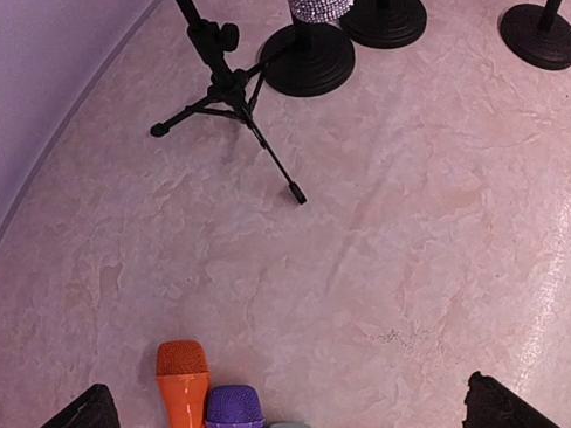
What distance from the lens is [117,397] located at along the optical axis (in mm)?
361

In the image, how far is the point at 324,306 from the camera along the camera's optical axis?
1.191ft

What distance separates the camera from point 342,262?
375 millimetres

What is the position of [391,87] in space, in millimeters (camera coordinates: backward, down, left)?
(-436, -141, -118)

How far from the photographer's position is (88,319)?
39.5 centimetres

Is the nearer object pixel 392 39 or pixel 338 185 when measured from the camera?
pixel 338 185

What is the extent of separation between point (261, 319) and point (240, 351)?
3.5 centimetres

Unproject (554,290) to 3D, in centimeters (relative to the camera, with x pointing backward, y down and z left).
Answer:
(-32.7, 7.3, -25.1)

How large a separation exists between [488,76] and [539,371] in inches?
12.70

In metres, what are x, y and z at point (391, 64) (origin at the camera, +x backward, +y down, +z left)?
(-0.448, -0.172, -0.123)

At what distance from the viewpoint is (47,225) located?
0.448 meters

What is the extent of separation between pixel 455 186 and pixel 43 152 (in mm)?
521

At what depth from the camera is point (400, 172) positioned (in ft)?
1.303

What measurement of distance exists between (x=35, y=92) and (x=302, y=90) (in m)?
0.352

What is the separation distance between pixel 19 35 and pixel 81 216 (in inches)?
9.60

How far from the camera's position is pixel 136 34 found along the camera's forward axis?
1.795 ft

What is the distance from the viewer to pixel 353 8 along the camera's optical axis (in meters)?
0.469

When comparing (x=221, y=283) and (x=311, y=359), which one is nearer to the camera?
(x=311, y=359)

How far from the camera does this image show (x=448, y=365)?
324 millimetres

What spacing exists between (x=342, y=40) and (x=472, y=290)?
312 mm

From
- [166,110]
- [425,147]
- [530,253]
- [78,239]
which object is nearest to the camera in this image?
[530,253]

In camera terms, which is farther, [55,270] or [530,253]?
[55,270]

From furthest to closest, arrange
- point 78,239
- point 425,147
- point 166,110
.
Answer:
point 166,110 > point 78,239 > point 425,147
